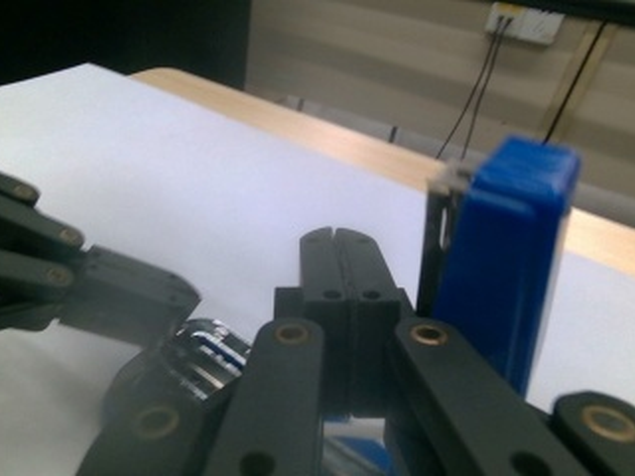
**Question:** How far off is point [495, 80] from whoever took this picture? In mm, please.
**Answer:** Approximately 1241mm

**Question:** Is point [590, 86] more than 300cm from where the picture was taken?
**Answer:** Nope

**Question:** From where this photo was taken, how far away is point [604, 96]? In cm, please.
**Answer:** Approximately 116cm

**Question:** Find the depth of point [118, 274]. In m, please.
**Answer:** Approximately 0.13m

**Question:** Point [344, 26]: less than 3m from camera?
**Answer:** Yep

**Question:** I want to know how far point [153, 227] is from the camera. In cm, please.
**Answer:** Approximately 25cm

